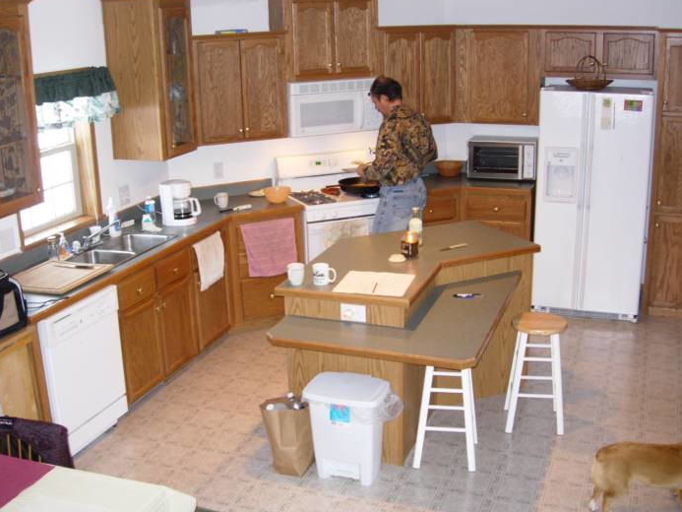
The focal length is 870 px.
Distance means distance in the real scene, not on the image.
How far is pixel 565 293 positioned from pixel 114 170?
137 inches

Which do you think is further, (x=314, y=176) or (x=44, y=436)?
(x=314, y=176)

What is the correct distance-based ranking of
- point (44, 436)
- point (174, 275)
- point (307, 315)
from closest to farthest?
point (44, 436) → point (307, 315) → point (174, 275)

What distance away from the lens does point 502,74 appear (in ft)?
22.6

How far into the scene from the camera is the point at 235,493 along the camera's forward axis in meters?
4.39

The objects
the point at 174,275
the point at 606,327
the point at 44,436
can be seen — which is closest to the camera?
the point at 44,436

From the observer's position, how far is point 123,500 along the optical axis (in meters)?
2.72

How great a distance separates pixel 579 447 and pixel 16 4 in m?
3.72

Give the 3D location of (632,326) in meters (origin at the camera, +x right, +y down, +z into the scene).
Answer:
(2.17, 0.53, 6.55)

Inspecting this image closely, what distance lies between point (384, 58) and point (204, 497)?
3.76m

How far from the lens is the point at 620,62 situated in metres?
6.54

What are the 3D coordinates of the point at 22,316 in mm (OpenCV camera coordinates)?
(-1550, 294, 4208)

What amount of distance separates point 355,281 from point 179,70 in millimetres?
2255

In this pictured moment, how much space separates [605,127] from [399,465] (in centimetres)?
314

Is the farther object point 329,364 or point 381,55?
point 381,55

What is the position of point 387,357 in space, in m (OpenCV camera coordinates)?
(0.21, 0.47, 4.06)

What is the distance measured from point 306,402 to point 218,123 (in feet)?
8.80

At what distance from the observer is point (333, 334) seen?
429cm

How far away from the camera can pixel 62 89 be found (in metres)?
5.08

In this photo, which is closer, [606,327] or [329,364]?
[329,364]

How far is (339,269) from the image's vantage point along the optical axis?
191 inches

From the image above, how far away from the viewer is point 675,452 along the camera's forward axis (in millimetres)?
3960

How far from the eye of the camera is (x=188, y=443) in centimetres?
490
